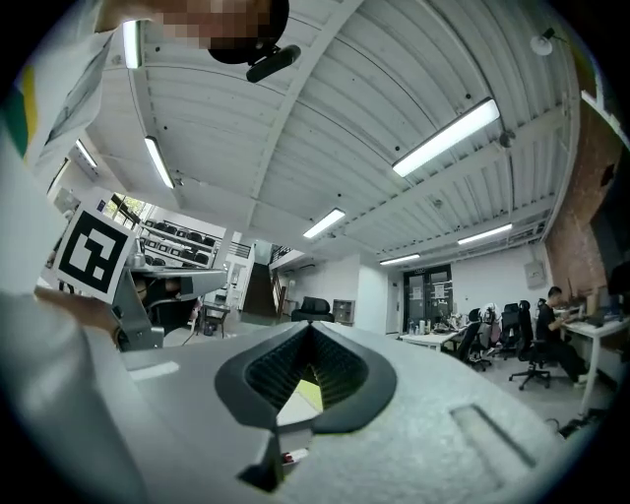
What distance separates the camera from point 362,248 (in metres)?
4.075

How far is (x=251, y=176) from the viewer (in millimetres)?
2180

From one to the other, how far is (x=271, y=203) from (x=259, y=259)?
443.4cm

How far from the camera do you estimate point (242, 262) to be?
21.920 ft

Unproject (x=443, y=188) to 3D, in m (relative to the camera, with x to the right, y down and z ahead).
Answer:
(1.974, -0.917, 1.751)

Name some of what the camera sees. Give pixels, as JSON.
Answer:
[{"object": "cloth", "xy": [307, 394]}, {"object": "bottle", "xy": [293, 456]}]

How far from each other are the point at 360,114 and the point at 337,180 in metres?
0.985

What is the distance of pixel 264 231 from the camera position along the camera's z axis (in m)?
3.916

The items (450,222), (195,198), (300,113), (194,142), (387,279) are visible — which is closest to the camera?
(300,113)

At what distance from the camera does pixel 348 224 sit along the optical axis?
121.75 inches

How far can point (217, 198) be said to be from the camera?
9.062 ft

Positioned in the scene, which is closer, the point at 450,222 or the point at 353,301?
the point at 450,222

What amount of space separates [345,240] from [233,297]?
486.2 centimetres

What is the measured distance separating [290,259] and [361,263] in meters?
2.480

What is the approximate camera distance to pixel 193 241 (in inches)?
106.41

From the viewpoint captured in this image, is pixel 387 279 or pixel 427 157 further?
pixel 387 279

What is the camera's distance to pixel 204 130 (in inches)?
53.53

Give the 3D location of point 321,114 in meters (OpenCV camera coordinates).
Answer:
(0.079, -1.368, 1.216)
